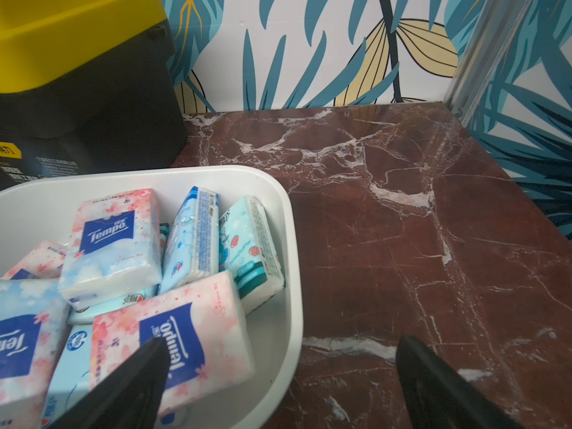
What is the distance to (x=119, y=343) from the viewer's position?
0.121m

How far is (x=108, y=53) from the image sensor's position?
181 mm

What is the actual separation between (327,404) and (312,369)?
0.019 metres

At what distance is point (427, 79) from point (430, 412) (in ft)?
1.500

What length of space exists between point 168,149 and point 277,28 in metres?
0.228

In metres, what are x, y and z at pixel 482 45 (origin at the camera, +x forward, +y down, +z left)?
(0.351, -0.228, -0.284)

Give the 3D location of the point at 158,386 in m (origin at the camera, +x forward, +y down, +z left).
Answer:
(0.089, 0.060, 0.047)

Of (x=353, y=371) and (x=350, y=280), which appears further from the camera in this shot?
(x=350, y=280)

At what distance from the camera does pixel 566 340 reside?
173mm

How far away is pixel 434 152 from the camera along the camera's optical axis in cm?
30.8

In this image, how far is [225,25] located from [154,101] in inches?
6.95

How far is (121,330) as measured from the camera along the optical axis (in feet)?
0.409

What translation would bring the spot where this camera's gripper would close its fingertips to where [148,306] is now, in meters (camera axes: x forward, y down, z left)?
(0.035, -0.002, 0.074)

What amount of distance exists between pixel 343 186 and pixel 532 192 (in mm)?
259

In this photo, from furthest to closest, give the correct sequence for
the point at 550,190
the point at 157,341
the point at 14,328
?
the point at 550,190
the point at 14,328
the point at 157,341

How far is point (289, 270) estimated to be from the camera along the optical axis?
0.141 metres

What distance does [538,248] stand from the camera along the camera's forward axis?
218mm

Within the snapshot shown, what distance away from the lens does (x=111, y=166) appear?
214 millimetres

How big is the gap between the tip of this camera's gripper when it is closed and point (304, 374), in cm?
8.6

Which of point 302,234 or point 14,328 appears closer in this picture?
point 14,328

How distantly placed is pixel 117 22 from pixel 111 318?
0.205 m

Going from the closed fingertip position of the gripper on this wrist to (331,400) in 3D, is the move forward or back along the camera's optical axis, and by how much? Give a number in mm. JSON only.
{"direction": "forward", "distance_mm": 59}

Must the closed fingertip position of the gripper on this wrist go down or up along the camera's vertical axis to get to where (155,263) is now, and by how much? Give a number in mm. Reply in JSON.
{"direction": "up", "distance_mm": 19}

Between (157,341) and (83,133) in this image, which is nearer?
(157,341)

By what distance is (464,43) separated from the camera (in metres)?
0.369

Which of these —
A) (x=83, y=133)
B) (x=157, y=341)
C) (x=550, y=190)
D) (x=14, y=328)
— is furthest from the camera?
(x=550, y=190)

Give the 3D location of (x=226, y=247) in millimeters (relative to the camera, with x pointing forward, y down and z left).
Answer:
(179, 22, 45)
